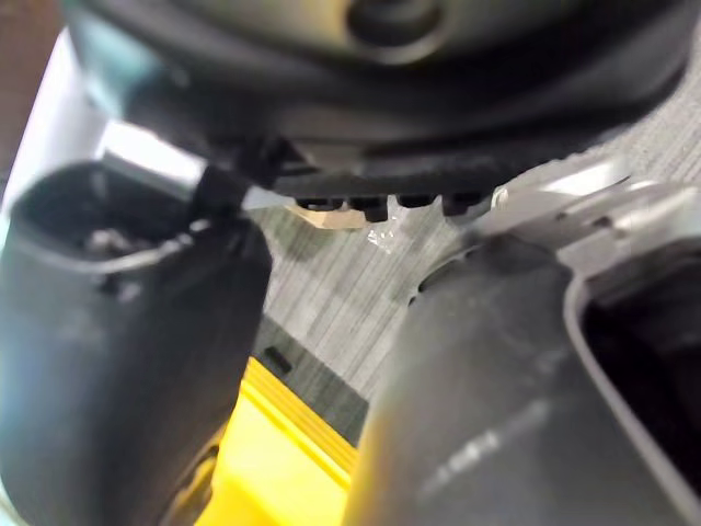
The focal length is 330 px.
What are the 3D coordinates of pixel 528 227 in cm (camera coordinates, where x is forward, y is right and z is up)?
(11.4, 5.9, 1.5)

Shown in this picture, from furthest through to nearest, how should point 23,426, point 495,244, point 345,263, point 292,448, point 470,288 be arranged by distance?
point 345,263 → point 292,448 → point 495,244 → point 470,288 → point 23,426

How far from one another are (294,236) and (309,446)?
0.38 m

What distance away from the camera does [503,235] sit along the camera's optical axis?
11.6cm

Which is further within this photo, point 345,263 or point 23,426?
point 345,263

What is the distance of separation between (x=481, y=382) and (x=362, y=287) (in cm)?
56.5

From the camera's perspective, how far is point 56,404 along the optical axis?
0.04 m

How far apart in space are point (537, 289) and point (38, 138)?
0.18 m

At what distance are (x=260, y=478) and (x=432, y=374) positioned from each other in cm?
56.8

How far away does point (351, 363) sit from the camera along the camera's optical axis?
666 mm

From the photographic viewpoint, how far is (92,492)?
4.4cm

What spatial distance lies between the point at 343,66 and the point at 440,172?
28 mm

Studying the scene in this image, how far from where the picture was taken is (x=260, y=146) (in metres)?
0.05

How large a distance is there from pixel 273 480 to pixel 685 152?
29.34 inches

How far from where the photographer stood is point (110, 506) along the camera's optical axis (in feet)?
0.15

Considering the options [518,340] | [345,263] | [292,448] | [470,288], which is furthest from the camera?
[345,263]

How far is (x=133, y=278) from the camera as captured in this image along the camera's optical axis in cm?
4.1

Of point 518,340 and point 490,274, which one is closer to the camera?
point 518,340

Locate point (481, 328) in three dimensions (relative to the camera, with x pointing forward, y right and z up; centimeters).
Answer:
(7.4, 2.8, -1.3)

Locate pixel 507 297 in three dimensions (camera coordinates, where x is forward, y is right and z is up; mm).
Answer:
(80, 37, -7)

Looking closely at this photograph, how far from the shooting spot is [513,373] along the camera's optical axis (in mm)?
61

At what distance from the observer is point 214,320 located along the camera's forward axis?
0.05m

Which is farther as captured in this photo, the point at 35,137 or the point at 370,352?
the point at 370,352
